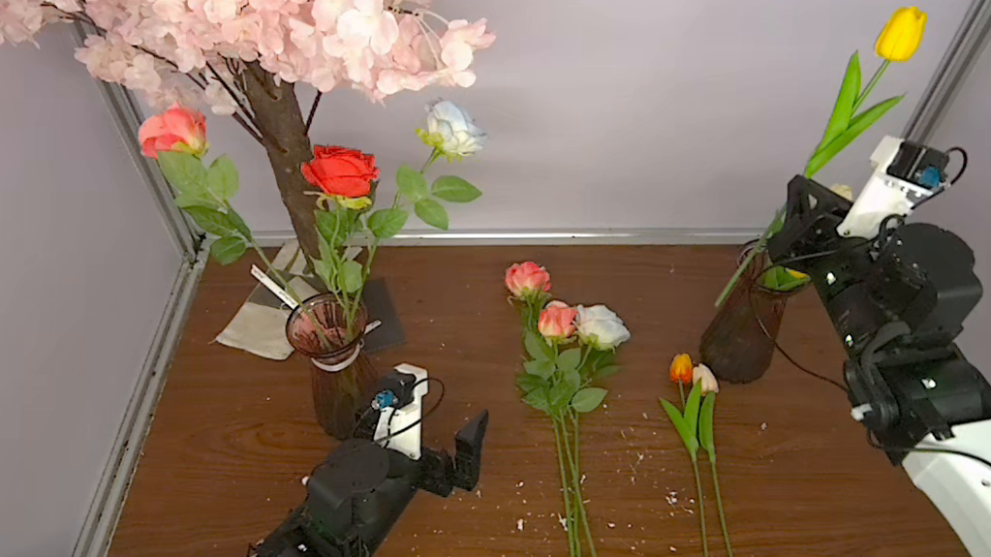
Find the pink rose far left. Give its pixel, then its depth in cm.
(534, 386), 102.5 cm
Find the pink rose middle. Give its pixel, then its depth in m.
(557, 322), 1.055 m
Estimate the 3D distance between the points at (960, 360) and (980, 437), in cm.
7.4
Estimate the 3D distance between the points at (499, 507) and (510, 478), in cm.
4.3
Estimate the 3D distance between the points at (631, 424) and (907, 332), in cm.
51.5
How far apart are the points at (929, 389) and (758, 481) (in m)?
0.458
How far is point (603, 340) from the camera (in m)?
1.054
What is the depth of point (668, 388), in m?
1.033
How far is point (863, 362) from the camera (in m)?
0.541
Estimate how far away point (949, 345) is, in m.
0.549
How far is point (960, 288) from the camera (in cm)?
48.8
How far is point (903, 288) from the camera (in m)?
0.510
